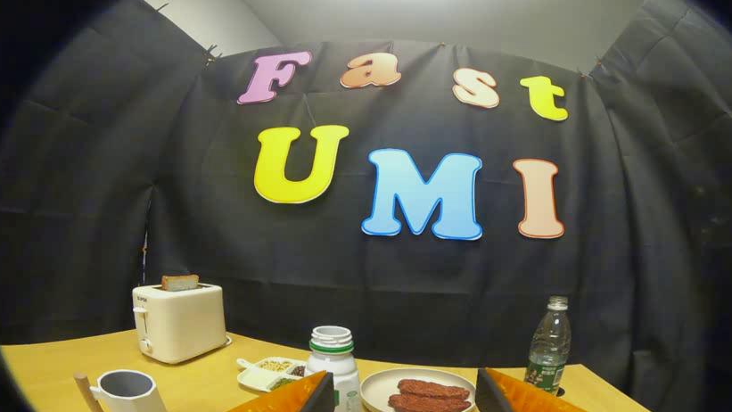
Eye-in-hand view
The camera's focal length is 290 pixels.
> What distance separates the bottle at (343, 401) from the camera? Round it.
20 centimeters.
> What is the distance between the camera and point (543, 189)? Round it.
82 centimeters.
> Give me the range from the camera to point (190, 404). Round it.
29 centimeters.
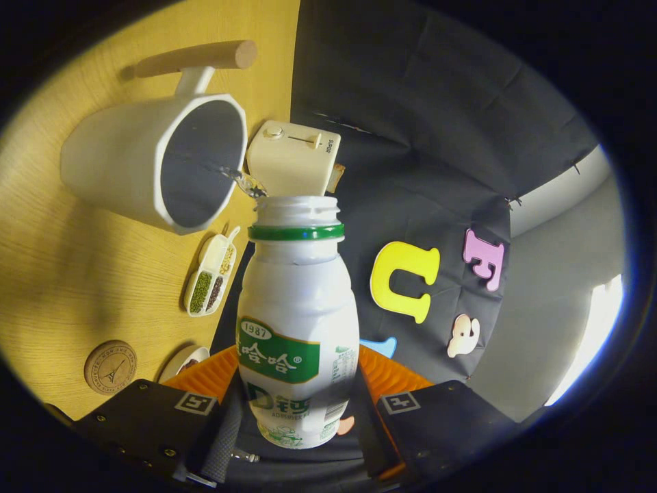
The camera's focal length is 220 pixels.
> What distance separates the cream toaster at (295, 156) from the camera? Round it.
37 centimeters.
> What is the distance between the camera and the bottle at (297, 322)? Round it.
7 centimeters.
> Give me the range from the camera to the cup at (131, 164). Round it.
7 centimeters.
